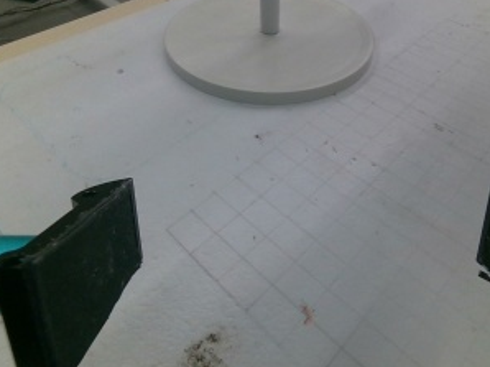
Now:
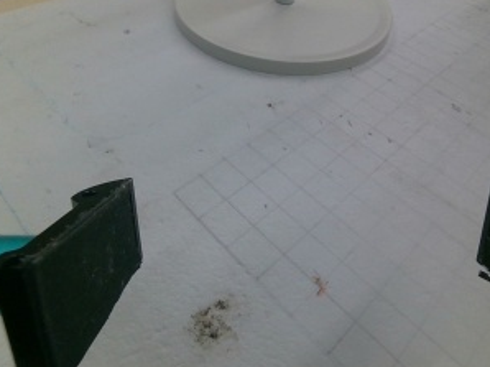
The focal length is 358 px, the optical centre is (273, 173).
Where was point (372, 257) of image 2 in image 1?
[357, 283]
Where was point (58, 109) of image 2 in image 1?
[57, 153]
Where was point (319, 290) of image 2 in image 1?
[306, 319]
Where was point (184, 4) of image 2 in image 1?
[174, 41]
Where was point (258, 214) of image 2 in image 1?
[247, 246]
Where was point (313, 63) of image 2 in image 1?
[297, 92]
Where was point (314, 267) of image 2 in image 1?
[301, 296]
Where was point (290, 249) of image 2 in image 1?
[278, 279]
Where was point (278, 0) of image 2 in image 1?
[264, 31]
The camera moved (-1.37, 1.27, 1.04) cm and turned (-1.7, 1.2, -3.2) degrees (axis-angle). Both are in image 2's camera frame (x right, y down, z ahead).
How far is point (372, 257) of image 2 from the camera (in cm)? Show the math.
In image 1: (357, 283)
Lens distortion: small
Without the rotation = (357, 283) rotated by (1.7, -1.2, 3.2) degrees = (343, 275)
Disparity in x = 343 - 372 = -29 px
Pixels from centre = 343 - 273 = 70 px
Depth = (focal length · move right - pixels from centre · move ahead) / disparity = (358 · (-1.37) - 70 · 1.04) / (-29) = (-490.46 - 72.8) / (-29) = -563.26 / (-29) = 19.4 cm
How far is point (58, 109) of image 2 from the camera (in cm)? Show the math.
In image 1: (57, 153)
Lens distortion: small
Without the rotation = (57, 153) rotated by (1.7, -1.2, 3.2) degrees = (48, 130)
Disparity in y = 130 - 109 = 21 px
Pixels from centre = 130 - 173 = -43 px
Depth = (focal length · move down - pixels from centre · move ahead) / disparity = (358 · 1.27 - (-43) · 1.04) / 21 = (454.66 - (-44.72)) / 21 = 499.38 / 21 = 23.8 cm
